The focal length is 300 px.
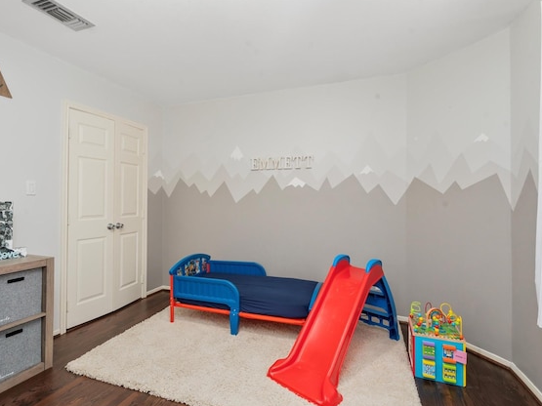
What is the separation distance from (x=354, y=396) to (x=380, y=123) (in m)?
2.54

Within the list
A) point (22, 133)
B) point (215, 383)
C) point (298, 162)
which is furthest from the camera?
point (298, 162)

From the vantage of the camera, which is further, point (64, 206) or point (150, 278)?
point (150, 278)

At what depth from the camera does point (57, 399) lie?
1.84 metres

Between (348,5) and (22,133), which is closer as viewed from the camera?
(348,5)

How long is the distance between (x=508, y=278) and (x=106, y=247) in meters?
3.73

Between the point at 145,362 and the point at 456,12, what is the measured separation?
3.41 meters

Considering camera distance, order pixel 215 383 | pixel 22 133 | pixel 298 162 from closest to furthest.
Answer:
1. pixel 215 383
2. pixel 22 133
3. pixel 298 162

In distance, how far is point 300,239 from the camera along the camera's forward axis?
3.53 metres

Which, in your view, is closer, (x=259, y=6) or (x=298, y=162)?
(x=259, y=6)

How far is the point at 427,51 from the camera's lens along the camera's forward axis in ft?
8.83

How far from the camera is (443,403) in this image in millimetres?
1893

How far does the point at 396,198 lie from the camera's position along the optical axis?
3177 millimetres

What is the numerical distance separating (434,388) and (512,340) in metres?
0.78

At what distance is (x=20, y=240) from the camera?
2.44 m

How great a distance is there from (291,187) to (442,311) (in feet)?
6.26

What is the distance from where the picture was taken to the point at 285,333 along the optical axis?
111 inches

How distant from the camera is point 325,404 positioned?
1771 mm

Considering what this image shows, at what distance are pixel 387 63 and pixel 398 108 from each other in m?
0.48

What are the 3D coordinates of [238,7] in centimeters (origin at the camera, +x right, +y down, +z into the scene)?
(-22, -133, 204)

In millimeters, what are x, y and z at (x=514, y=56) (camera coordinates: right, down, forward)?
(1776, -1075, 2245)

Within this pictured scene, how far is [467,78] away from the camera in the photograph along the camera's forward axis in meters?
2.59

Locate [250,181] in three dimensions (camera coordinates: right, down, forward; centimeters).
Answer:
(-26, -27, 374)
